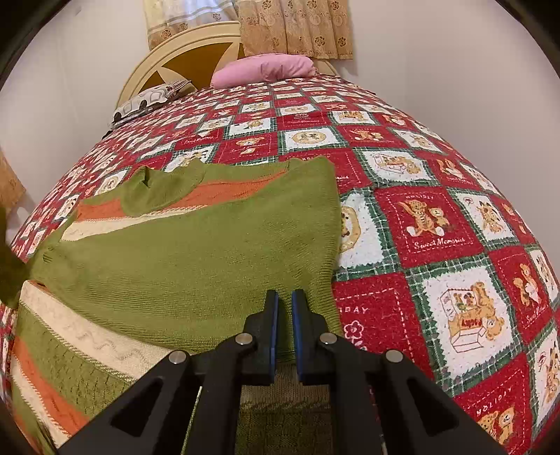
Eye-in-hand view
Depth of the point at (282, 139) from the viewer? 30 cm
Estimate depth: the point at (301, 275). 13 cm
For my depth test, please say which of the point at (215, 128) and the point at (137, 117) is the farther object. the point at (137, 117)
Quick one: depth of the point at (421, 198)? 18 cm
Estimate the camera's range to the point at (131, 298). 13 cm
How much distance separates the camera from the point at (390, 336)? 10 cm
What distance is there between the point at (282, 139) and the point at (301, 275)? 24 cm
